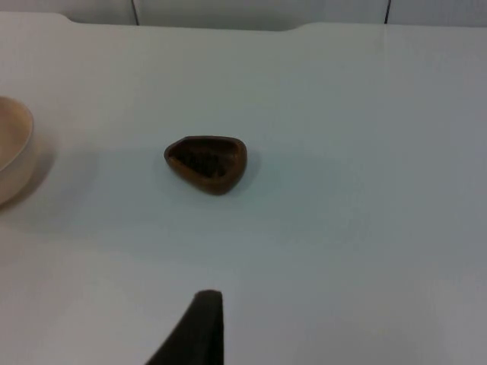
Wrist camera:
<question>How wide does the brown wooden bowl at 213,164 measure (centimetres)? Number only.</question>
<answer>8</answer>
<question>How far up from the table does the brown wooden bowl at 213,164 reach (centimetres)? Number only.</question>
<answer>3</answer>
